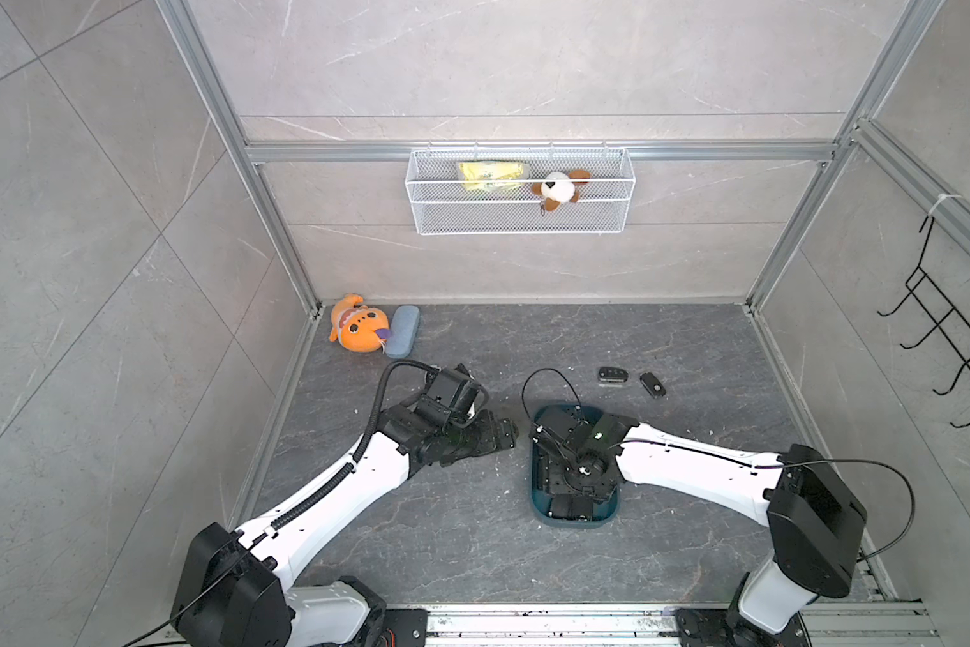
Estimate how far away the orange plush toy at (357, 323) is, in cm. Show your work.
Edges: (332, 318), (382, 328)
True size ≈ 12.6 cm
Size in pixels = √((382 − 332)² + (328 − 318)²) = 51 px
Focal length ≈ 470 px
Depth = focal length × true size ÷ size in pixels = 470 × 12.6 ÷ 51 = 116.1 cm
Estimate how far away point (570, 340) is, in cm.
115.6
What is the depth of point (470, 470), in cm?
93.7
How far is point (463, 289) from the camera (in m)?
1.258
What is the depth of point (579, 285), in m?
1.240
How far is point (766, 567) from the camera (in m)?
0.558
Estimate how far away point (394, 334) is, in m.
1.118
